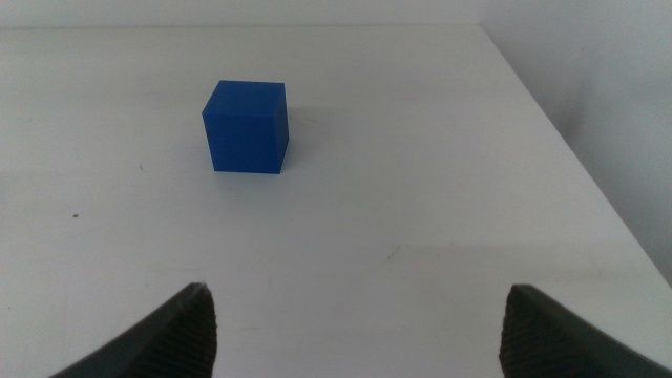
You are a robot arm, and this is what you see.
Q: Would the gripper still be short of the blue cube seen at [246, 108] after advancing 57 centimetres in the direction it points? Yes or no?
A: No.
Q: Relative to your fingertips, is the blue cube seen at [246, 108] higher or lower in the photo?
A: Higher.
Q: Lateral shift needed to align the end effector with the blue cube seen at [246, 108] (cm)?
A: left by 7.1
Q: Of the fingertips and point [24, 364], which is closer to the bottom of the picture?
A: Point [24, 364].
